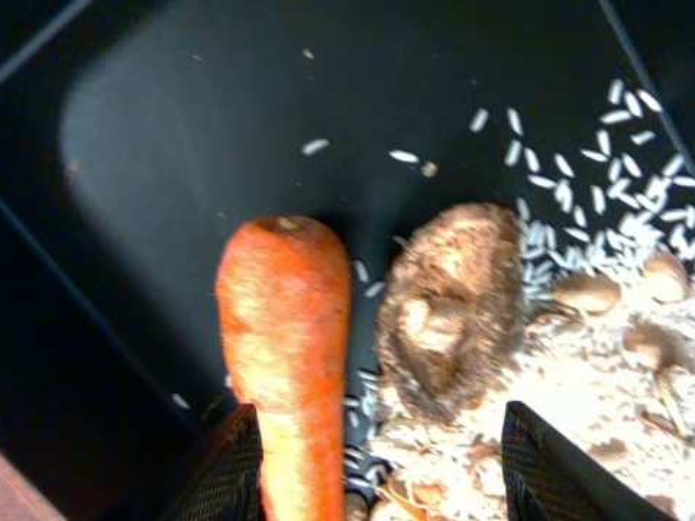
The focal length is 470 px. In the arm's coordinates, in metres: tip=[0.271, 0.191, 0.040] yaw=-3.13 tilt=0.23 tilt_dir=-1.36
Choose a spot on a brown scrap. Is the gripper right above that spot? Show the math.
Brown scrap: pixel (449, 310)
Spot straight below the gripper: (386, 369)
Offset right in the picture: about 0.015 m
Offset up in the picture: about 0.018 m
Picture right, in the arm's axes = (cos(yaw), sin(yaw)) = (cos(-3.13), sin(-3.13)) = (-1.000, -0.012)
Picture up, in the arm's axes = (-sin(yaw), cos(yaw)) = (0.012, -1.000)
Move = offset right * picture right + offset up * picture up = 0.015 * (-1.000, -0.012) + 0.018 * (0.012, -1.000) = (-0.015, -0.018) m
New position = tip + move = (0.271, 0.191) + (-0.015, -0.018) = (0.256, 0.173) m
Distance to move = sqrt((-0.015)^2 + (-0.018)^2) = 0.023 m
Lined up (within 0.02 m)? 0.023 >= 0.02, so no
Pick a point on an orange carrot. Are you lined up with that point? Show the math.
Orange carrot: pixel (285, 348)
Spot straight below the gripper: (386, 369)
Offset right in the picture: about -0.022 m
Offset up in the picture: about 0.010 m
Picture right, in the arm's axes = (cos(yaw), sin(yaw)) = (cos(-3.13), sin(-3.13)) = (-1.000, -0.012)
Picture up, in the arm's axes = (-sin(yaw), cos(yaw)) = (0.012, -1.000)
Move = offset right * picture right + offset up * picture up = -0.022 * (-1.000, -0.012) + 0.010 * (0.012, -1.000) = (0.022, -0.010) m
New position = tip + move = (0.271, 0.191) + (0.022, -0.010) = (0.293, 0.181) m
Distance to move = sqrt(0.022^2 + (-0.010)^2) = 0.024 m
Lined up (within 0.02 m)? 0.024 >= 0.02, so no
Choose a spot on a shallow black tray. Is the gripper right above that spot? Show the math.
Shallow black tray: pixel (139, 174)
Spot straight below the gripper: (386, 369)
Offset right in the picture: about -0.070 m
Offset up in the picture: about 0.048 m
Picture right, in the arm's axes = (cos(yaw), sin(yaw)) = (cos(-3.13), sin(-3.13)) = (-1.000, -0.012)
Picture up, in the arm's axes = (-sin(yaw), cos(yaw)) = (0.012, -1.000)
Move = offset right * picture right + offset up * picture up = -0.070 * (-1.000, -0.012) + 0.048 * (0.012, -1.000) = (0.071, -0.047) m
New position = tip + move = (0.271, 0.191) + (0.071, -0.047) = (0.342, 0.144) m
Distance to move = sqrt(0.071^2 + (-0.047)^2) = 0.085 m
Lined up (within 0.02 m)? 0.085 >= 0.02, so no
